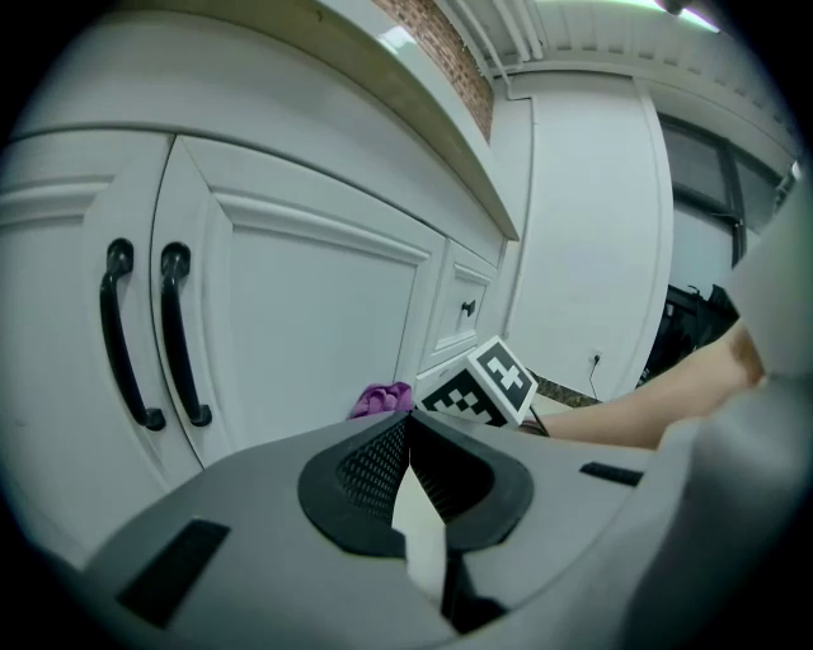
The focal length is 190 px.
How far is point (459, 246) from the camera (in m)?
0.284
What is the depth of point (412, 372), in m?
0.292
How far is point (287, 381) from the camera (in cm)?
14.5
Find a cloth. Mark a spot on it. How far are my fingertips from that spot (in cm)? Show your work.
Where the fingertips would meet: at (419, 409), depth: about 11.0 cm
Cloth: at (381, 400), depth: about 22.5 cm
Ahead = object depth - fingertip depth = 22.5 - 11.0 = 11.5 cm
Right of the fingertips: about -3.9 cm
Down from the fingertips: about 4.4 cm
Distance = sqrt(ahead^2 + right^2 + down^2) = sqrt(11.5^2 + (-3.9)^2 + 4.4^2) = 12.9 cm
